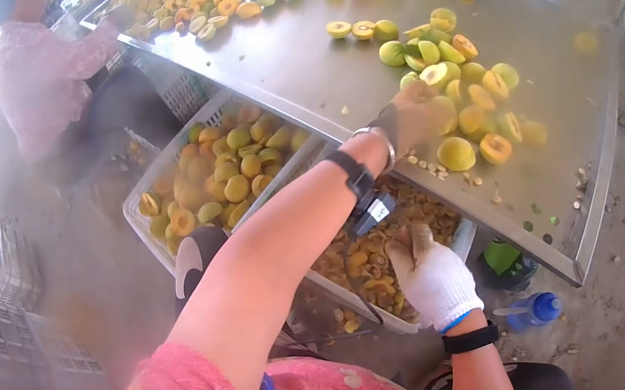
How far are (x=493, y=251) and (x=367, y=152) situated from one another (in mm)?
515

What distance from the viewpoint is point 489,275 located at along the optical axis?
69.7 centimetres

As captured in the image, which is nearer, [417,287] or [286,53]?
[417,287]

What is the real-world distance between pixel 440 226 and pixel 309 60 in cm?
50.7

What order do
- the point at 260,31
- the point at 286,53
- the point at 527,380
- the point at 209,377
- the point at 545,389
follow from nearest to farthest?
1. the point at 209,377
2. the point at 545,389
3. the point at 527,380
4. the point at 286,53
5. the point at 260,31

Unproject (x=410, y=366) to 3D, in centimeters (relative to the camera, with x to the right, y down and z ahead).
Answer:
(23.3, 43.2, 69.1)

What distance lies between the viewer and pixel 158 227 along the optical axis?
72.8cm

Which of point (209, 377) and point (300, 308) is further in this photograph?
point (300, 308)

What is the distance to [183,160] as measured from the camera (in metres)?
0.785

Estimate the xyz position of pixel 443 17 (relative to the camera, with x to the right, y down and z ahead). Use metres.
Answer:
(0.297, -0.448, 0.647)

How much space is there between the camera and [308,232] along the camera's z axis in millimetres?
332

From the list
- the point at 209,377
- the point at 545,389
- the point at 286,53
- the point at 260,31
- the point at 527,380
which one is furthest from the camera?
the point at 260,31

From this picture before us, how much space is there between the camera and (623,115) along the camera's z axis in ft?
2.878

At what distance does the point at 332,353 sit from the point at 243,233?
56.4 centimetres

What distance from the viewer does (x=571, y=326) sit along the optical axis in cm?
61.4

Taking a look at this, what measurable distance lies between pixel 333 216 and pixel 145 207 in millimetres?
619

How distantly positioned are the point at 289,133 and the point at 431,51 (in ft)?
1.222

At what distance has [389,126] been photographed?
400 millimetres

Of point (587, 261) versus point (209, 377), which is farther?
point (587, 261)

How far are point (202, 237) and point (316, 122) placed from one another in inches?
10.52

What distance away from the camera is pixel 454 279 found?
0.322 m

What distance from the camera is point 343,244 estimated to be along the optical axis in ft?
2.420

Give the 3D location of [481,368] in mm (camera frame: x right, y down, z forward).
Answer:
(175, 187, 269)
